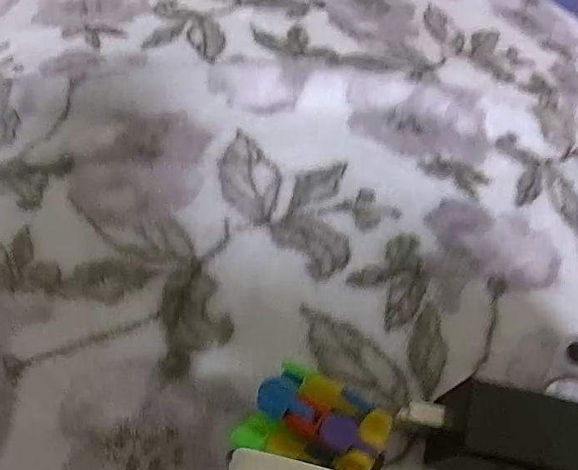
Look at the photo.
1. what depth is the multicoloured block toy at (320, 420) at
No need to be exact.
around 138 millimetres
2. Depth to the point at (284, 138), please. No need to be exact.
around 233 millimetres
3. Tell me how far it is between the point at (284, 138) and the multicoloured block toy at (320, 420). No need to be exact.
around 136 millimetres
